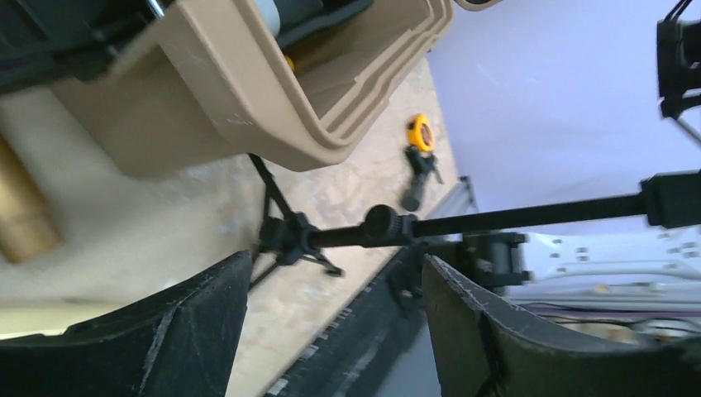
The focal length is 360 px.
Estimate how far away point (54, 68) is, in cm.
10.4
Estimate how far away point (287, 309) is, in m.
0.333
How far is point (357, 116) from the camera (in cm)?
15.6
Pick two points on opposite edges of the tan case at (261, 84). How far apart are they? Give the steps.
Real size ≈ 19.8 cm
Edges: (55, 92), (402, 79)
Size in the image = √((402 − 55)² + (92 − 79)²) = 347 px
